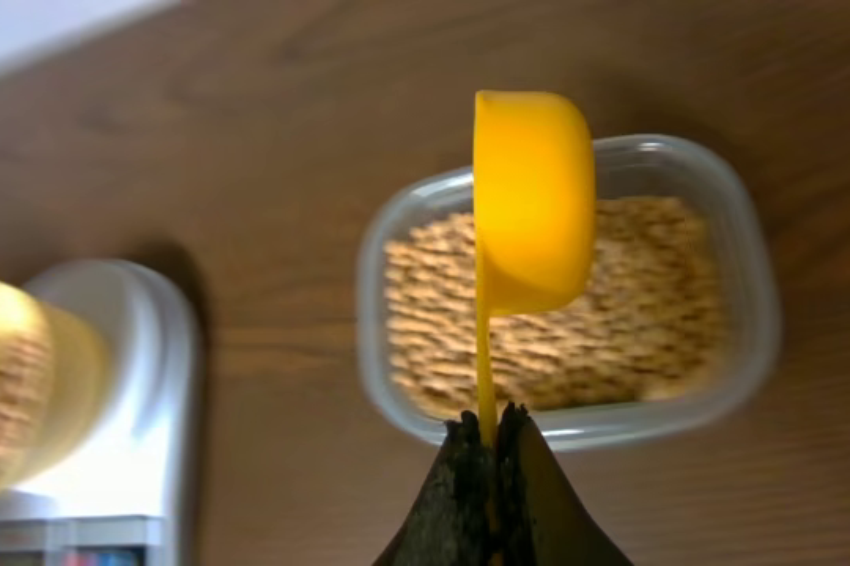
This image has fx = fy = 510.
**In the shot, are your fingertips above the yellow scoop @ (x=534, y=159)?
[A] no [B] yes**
[A]

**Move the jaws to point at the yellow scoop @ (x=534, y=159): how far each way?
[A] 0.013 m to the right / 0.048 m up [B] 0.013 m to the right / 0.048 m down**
[A]

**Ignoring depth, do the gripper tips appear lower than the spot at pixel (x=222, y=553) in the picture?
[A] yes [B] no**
[B]

